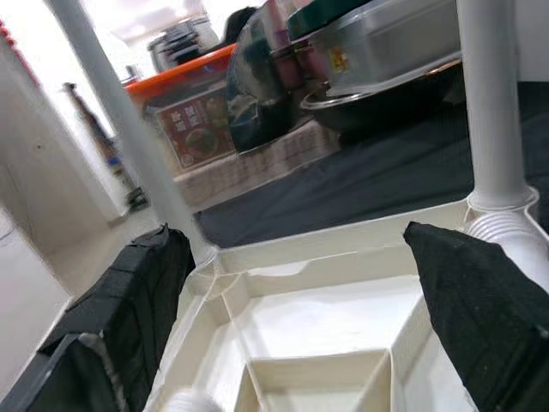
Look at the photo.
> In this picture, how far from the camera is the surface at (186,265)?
101mm
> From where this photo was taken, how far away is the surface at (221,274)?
404mm
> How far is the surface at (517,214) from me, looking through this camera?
287mm
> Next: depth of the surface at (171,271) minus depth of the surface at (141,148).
-287mm
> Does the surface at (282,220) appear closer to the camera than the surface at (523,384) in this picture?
no
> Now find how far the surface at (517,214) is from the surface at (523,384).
276mm
